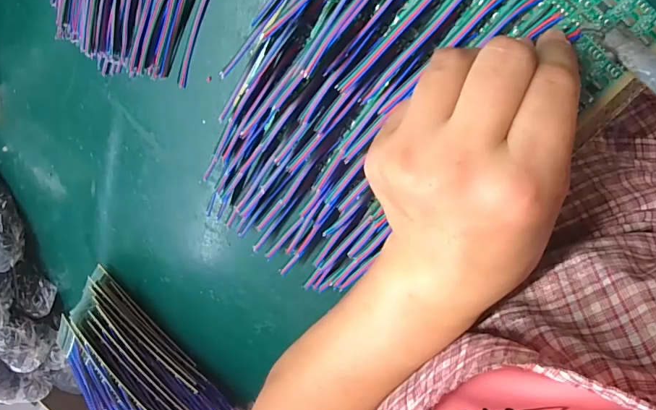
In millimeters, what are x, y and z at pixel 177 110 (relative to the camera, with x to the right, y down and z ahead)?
(-115, -69, 313)

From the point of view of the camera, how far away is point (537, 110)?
0.436 ft

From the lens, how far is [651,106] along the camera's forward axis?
11.01 inches

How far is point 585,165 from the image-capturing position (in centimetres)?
28.2

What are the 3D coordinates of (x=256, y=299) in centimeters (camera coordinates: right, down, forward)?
(-6.9, 8.4, 40.1)

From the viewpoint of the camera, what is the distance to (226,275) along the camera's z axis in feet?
1.303

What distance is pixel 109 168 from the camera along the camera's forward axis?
0.404 meters

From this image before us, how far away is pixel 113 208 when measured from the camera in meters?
0.446

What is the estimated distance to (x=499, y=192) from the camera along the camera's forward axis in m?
0.133

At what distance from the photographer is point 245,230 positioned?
13.23 inches

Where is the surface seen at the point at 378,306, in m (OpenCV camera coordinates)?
(0.024, 0.050, 0.216)

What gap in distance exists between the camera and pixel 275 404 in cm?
27.5
